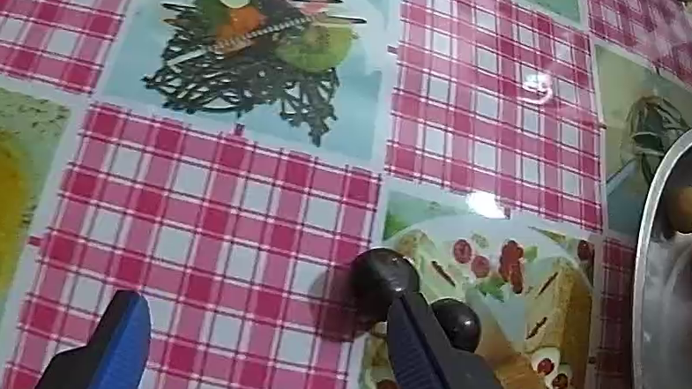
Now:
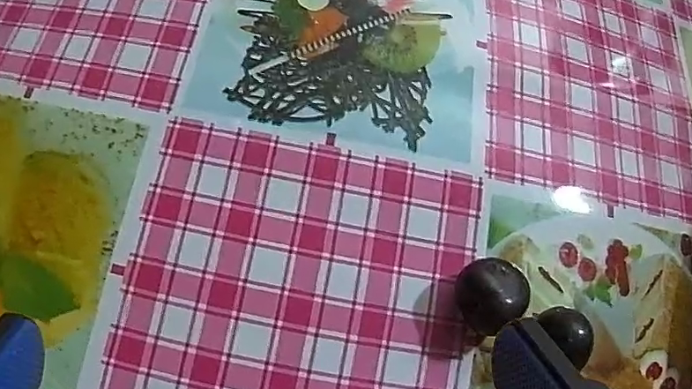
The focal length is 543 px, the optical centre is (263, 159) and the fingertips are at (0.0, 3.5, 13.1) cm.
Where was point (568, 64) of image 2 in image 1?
[477, 74]
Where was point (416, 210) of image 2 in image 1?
[316, 200]
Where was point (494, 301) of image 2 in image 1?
[384, 289]
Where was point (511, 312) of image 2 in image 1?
[397, 297]
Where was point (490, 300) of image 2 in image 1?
[380, 288]
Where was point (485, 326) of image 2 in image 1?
[376, 312]
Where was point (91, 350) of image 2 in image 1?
[7, 316]
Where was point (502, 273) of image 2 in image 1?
[393, 263]
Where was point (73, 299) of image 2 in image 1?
out of view
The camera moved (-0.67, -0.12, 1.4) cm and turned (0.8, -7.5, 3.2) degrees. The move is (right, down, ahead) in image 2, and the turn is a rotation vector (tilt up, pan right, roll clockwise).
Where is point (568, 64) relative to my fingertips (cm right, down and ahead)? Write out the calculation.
Match in image 1: (477, 74)
Lens distortion: too large to triangulate
Depth ≈ 21.3 cm
Right of the camera ≈ 13.7 cm
Down from the camera ≈ -4.2 cm
From the fingertips = (right, down, depth) - fingertips = (13.7, -4.2, 21.3) - (0.0, 3.5, 13.1) = (13.7, -7.7, 8.2) cm
Between the fingers? no
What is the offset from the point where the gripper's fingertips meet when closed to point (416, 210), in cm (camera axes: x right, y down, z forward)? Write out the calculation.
Match in image 1: (316, 200)
Lens distortion: too large to triangulate
Depth ≈ 18.8 cm
Right of the camera ≈ 5.5 cm
Down from the camera ≈ 1.8 cm
From the fingertips = (right, down, depth) - fingertips = (5.5, 1.8, 18.8) - (0.0, 3.5, 13.1) = (5.5, -1.7, 5.7) cm
Between the fingers? no
